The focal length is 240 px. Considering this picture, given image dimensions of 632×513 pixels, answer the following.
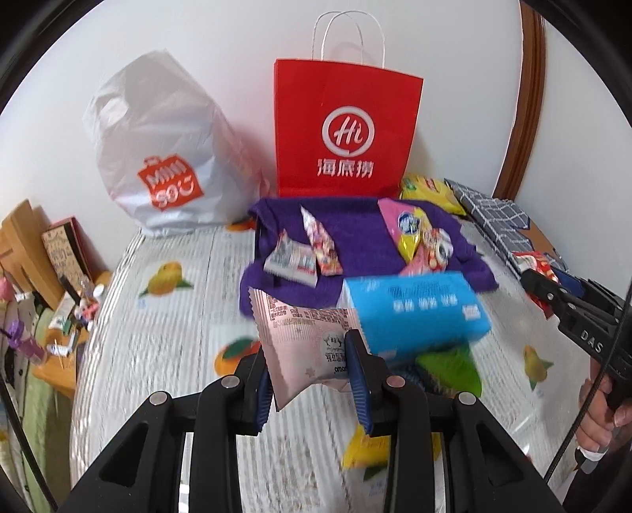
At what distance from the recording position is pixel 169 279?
0.984ft

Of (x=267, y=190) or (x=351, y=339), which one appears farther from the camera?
(x=267, y=190)

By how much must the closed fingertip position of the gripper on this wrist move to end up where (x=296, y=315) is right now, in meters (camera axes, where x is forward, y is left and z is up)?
(-0.025, 0.007, 0.017)

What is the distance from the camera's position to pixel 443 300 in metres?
0.220

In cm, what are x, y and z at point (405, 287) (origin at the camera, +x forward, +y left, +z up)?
(23.0, -9.3, -1.3)

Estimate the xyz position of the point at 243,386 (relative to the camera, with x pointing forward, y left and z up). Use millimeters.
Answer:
(74, 23, -38)

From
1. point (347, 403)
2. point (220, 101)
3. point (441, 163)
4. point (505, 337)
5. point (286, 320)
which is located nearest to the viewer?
point (286, 320)

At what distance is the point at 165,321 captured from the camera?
253 millimetres

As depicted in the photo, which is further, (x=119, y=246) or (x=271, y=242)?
(x=119, y=246)

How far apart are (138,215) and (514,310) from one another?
0.630m

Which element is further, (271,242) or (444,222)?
(444,222)

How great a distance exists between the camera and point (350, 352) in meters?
0.098

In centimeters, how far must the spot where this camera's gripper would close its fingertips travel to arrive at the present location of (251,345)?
13.6

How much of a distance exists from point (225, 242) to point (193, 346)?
0.575 ft

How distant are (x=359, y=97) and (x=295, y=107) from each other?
3.83 inches

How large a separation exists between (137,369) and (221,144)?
0.309m

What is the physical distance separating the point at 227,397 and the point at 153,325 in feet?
0.805

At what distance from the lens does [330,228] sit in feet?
1.276

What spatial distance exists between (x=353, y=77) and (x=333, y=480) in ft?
1.548

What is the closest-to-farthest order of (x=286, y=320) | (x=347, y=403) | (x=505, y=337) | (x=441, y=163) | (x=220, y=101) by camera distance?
(x=286, y=320) < (x=347, y=403) < (x=505, y=337) < (x=220, y=101) < (x=441, y=163)

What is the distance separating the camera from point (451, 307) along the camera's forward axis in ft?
0.706

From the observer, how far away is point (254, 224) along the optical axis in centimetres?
39.6

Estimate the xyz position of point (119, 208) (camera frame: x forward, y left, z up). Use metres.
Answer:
(0.442, 0.473, 0.162)

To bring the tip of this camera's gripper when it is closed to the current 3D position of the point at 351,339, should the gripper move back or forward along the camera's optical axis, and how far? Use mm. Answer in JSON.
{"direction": "back", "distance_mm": 27}

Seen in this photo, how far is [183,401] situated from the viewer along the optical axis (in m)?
0.067

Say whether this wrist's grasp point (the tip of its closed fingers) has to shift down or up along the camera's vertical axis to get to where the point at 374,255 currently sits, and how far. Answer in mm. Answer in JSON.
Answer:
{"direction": "up", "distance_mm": 62}

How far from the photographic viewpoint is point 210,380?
8.31 inches
